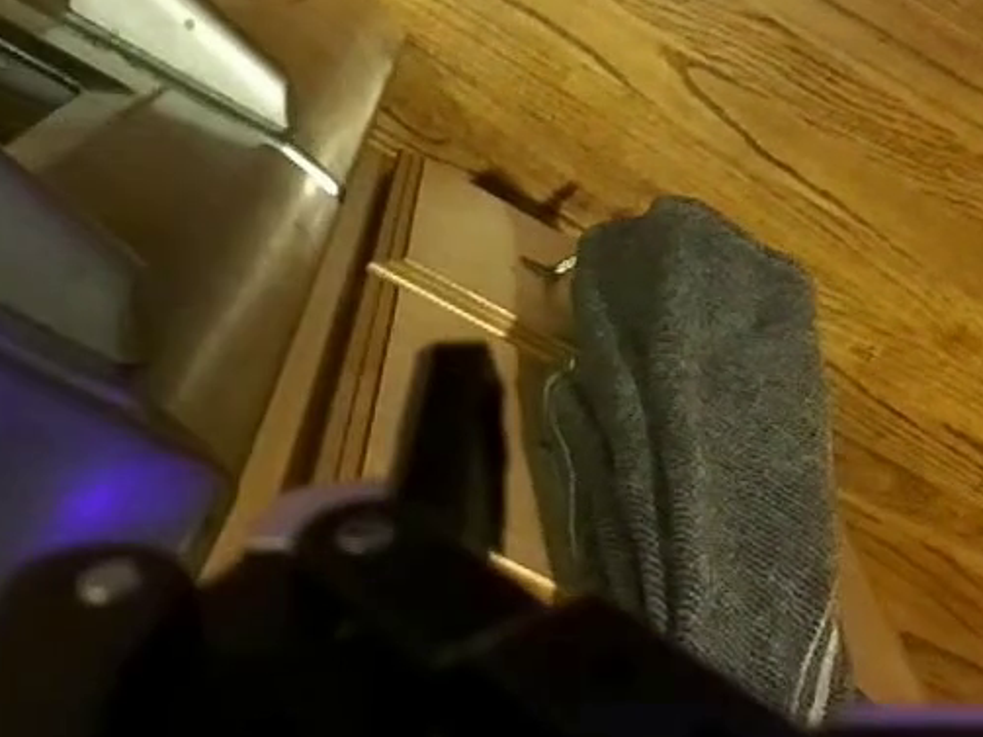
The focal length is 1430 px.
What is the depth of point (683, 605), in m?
0.509
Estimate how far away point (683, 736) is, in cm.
8.5
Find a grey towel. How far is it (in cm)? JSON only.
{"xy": [708, 436], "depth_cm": 61.4}
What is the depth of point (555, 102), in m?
1.228
